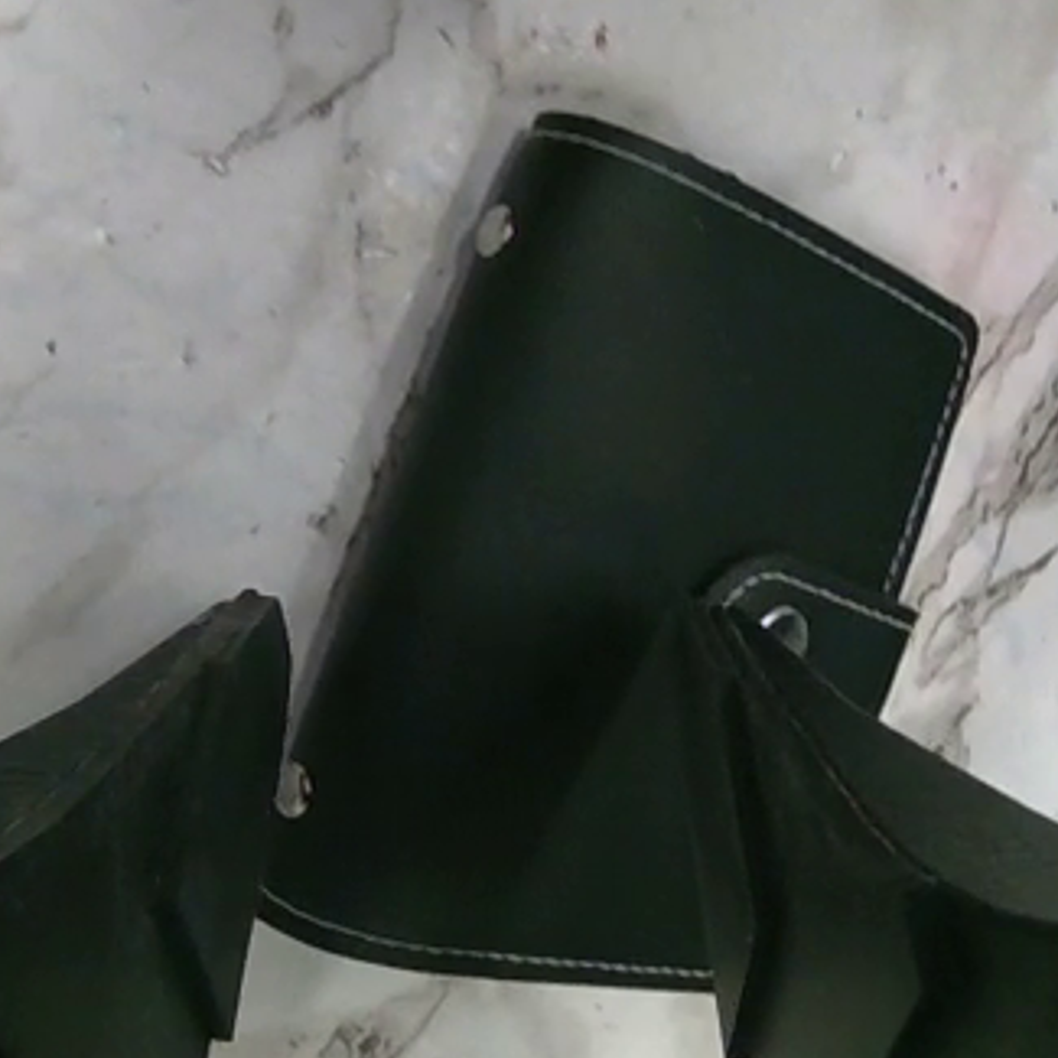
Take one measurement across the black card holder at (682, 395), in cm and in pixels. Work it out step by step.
Physical span ~ 10.7 cm
Edges: (487, 976), (772, 203)
Apparent span = sqrt((772 - 487)**2 + (976 - 203)**2) = 824 px
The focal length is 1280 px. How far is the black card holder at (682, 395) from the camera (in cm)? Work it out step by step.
Depth = focal length * physical span / apparent span = 1280 * 10.7 / 824 = 16.6 cm
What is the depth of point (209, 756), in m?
0.12
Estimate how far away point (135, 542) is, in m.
0.15
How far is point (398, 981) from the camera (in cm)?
18.1
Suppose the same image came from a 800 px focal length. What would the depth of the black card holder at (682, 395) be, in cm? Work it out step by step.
Depth = focal length * physical span / apparent span = 800 * 10.7 / 824 = 10.4 cm
